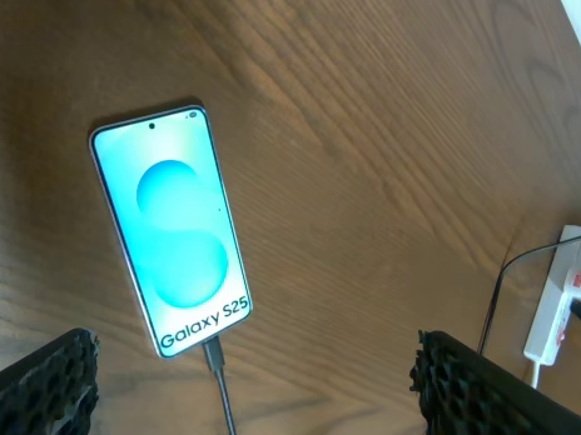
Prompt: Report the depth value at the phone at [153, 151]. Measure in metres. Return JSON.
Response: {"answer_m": 0.227}

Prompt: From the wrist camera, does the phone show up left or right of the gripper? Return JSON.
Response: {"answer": "left"}

